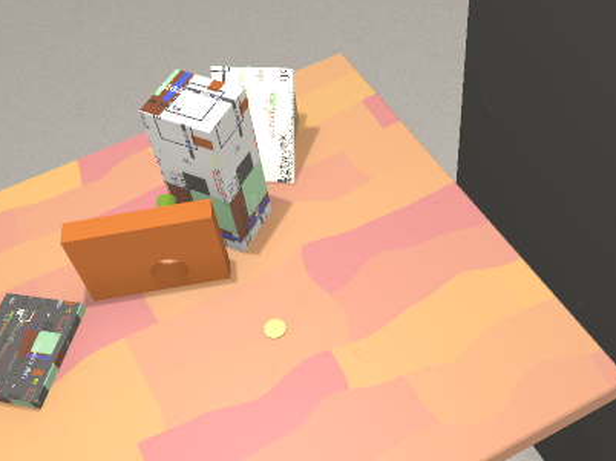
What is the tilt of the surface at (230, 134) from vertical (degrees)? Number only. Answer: 0
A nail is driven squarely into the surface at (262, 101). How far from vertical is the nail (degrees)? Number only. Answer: 59
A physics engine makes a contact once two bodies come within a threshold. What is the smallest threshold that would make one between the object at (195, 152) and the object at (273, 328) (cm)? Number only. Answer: 8.6
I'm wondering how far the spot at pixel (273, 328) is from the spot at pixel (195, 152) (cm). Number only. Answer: 17.9
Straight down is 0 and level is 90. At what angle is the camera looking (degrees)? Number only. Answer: 38
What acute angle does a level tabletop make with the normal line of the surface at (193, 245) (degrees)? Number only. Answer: 0
